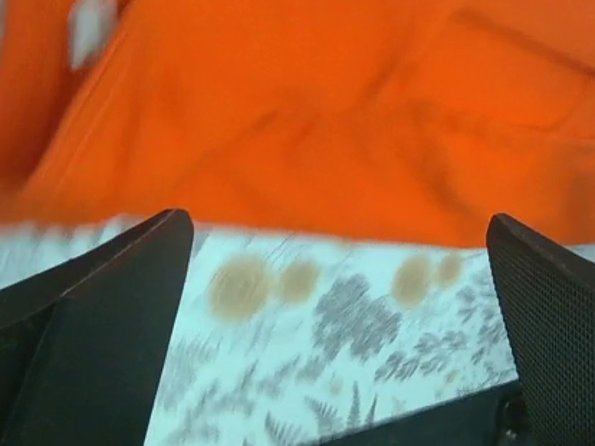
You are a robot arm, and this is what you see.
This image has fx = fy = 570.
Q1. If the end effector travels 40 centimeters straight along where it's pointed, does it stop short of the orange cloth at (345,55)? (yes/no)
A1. no

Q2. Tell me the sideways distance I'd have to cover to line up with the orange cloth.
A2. 0.4 centimeters right

